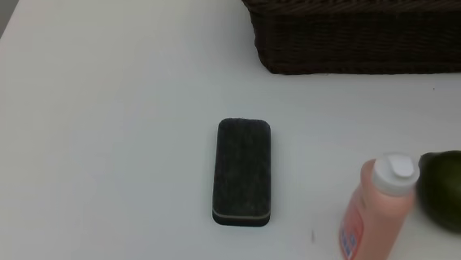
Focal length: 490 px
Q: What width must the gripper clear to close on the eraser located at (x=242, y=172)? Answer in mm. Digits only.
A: 42
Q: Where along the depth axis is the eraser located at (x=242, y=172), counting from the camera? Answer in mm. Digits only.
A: 378
